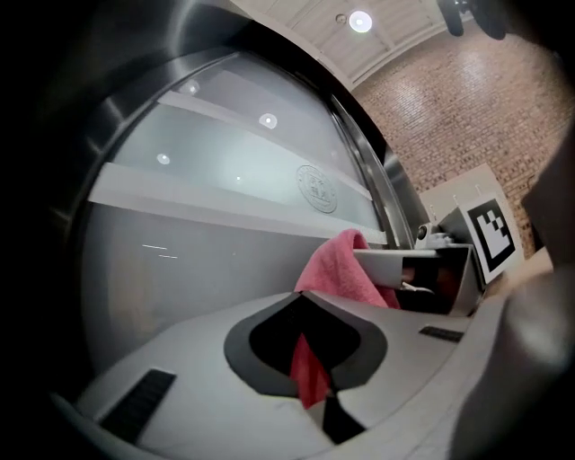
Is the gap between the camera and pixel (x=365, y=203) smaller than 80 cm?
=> Yes.
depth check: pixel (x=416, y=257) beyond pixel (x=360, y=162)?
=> No.
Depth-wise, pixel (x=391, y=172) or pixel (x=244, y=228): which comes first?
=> pixel (x=244, y=228)
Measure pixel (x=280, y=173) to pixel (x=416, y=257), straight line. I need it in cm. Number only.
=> 25.4
